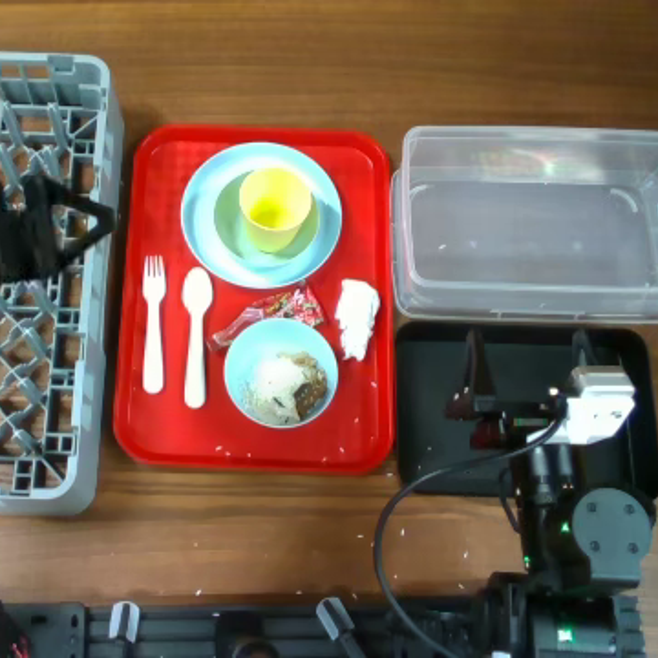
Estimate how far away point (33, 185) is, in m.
0.526
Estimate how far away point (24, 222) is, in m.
0.529
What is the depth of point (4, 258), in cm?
52.2
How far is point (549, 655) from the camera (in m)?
0.623
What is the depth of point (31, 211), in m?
0.521
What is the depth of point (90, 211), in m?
0.571
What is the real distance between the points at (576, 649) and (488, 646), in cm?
11.0
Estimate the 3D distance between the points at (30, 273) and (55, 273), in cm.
1.7
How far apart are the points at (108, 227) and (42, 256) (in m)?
0.074
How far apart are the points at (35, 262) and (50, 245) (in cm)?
1.4
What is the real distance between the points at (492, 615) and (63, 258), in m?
0.468
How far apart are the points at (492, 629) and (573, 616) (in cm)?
8.8
